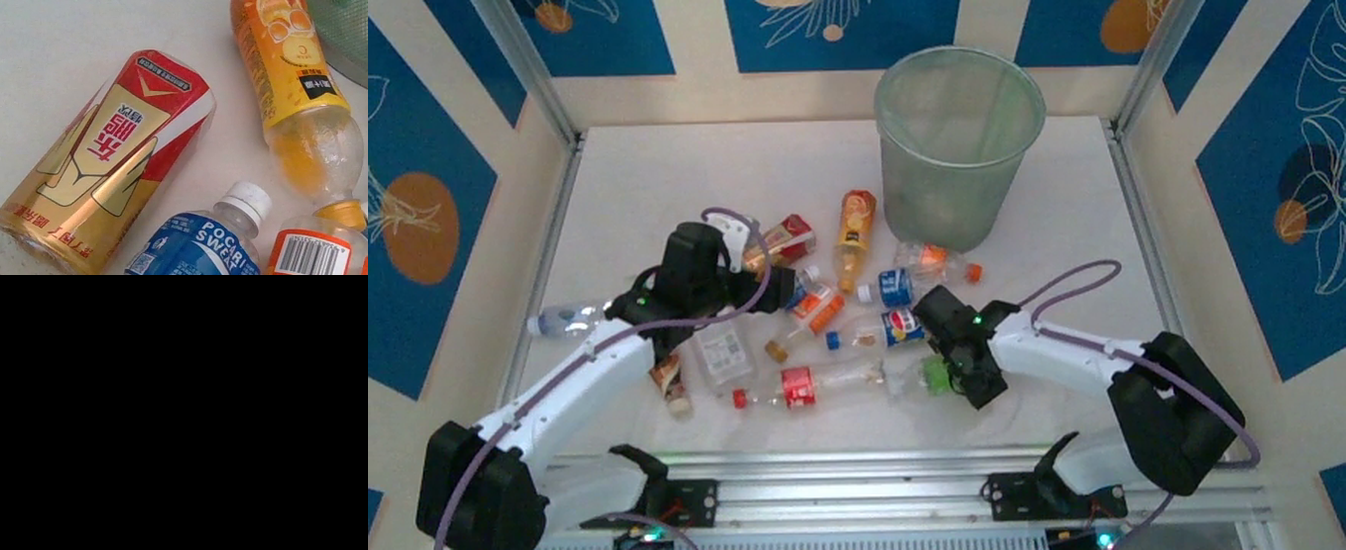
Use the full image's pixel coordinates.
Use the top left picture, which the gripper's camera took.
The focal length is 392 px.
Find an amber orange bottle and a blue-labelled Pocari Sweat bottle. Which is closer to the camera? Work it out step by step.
Amber orange bottle: pixel (295, 66), depth: about 26.7 cm
Blue-labelled Pocari Sweat bottle: pixel (191, 273), depth: about 19.5 cm
Comparison: 19.5 < 26.7
Closer to the camera: blue-labelled Pocari Sweat bottle
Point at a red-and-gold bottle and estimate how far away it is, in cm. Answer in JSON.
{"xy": [112, 168], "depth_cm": 20.7}
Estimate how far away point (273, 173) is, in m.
0.298
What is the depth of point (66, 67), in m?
0.302
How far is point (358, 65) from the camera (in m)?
0.336
